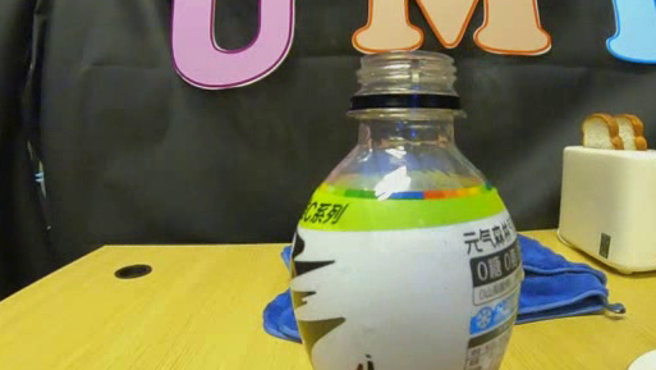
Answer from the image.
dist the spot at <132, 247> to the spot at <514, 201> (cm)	57
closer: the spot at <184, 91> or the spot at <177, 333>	spot at <177, 333>
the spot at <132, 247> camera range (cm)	56
